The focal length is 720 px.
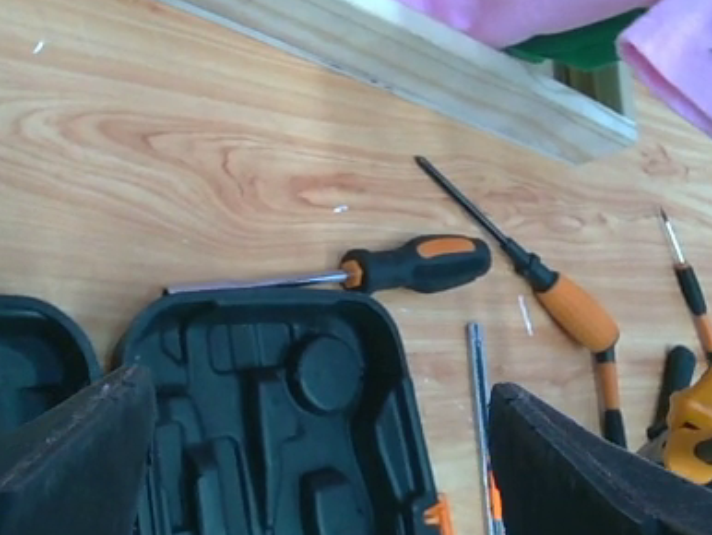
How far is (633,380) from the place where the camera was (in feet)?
1.760

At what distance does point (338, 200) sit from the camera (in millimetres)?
387

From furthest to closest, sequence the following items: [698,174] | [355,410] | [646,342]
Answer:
[698,174] → [646,342] → [355,410]

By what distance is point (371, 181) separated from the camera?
16.05 inches

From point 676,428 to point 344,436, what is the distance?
14.5 centimetres

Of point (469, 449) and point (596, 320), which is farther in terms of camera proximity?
point (596, 320)

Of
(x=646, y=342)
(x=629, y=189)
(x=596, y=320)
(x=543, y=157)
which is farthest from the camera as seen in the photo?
(x=629, y=189)

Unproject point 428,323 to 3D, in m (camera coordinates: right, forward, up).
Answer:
(0.041, 0.411, -0.032)

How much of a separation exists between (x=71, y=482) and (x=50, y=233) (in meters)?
0.207

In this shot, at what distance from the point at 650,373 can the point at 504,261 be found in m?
0.176

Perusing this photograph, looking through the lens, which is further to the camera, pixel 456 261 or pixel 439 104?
pixel 439 104

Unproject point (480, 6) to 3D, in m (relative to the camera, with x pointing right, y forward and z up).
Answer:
(0.070, 0.419, 0.148)

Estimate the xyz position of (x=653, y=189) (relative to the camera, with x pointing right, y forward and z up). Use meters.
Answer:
(0.251, 0.623, 0.066)

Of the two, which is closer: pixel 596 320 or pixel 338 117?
pixel 338 117

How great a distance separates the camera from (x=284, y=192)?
1.200ft

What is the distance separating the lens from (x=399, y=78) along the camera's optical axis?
0.420 meters

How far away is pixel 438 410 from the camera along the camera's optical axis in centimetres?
40.0

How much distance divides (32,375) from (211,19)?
19.8cm

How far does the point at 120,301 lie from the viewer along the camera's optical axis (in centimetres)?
29.6

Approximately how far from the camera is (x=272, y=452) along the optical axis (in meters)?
0.302

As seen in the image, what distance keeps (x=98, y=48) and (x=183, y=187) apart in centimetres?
7.0

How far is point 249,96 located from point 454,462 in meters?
0.225

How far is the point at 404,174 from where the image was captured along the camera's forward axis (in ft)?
1.399
